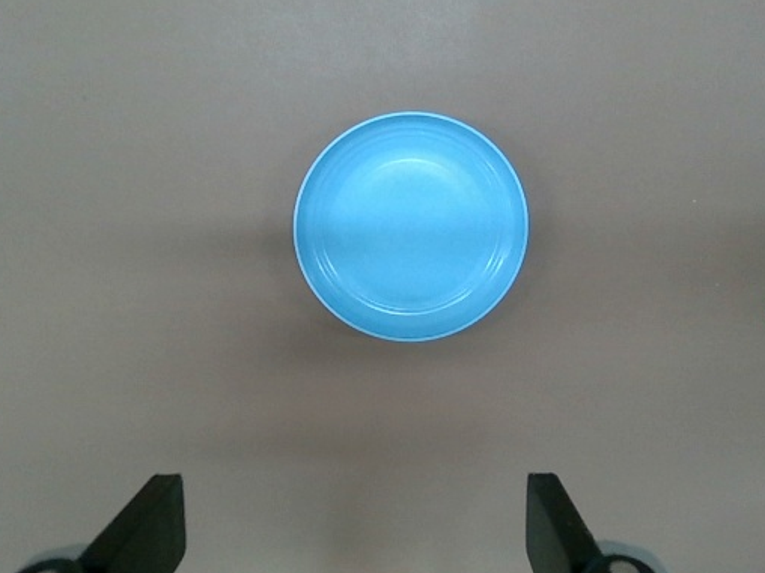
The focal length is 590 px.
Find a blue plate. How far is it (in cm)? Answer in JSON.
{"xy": [413, 217], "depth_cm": 50.7}
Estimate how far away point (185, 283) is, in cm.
52.2
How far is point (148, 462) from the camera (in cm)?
56.7
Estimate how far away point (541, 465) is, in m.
0.584
